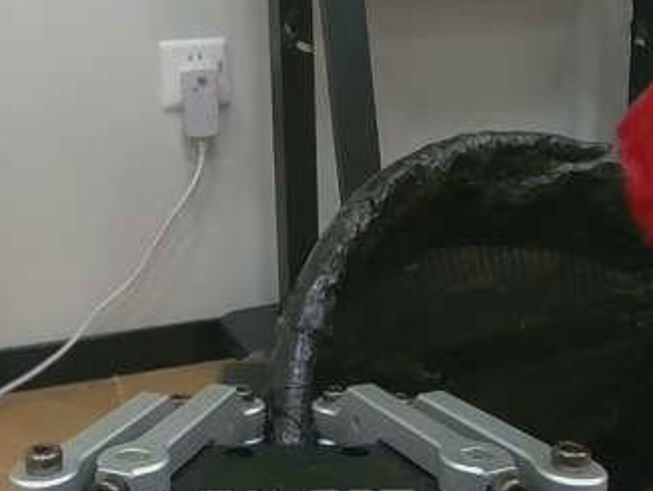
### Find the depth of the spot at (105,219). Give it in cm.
I'd say 79.2 centimeters.

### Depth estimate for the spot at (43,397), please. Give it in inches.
Maybe 31.3 inches.

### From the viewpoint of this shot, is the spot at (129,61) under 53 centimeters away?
no

